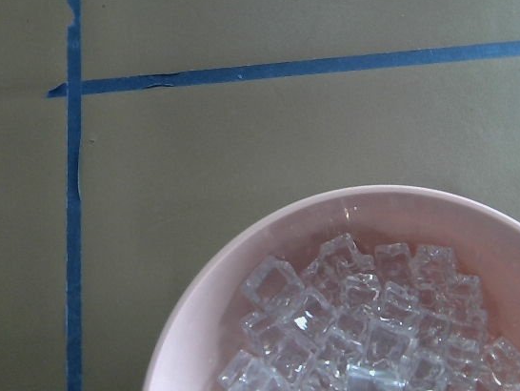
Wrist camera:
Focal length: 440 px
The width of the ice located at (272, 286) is 1.0 inches.
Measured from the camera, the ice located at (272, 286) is 9.4 inches away.
